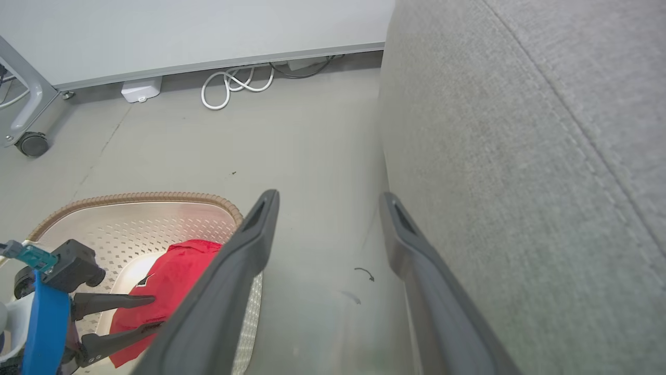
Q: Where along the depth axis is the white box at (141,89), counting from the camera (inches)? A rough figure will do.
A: around 27in
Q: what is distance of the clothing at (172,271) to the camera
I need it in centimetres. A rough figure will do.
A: around 31cm
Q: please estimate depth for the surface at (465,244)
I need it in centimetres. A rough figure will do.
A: around 13cm
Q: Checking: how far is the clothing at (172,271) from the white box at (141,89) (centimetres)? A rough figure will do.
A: around 61cm
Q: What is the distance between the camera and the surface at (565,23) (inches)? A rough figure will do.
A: around 5in
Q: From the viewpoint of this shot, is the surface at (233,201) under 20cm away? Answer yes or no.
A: no
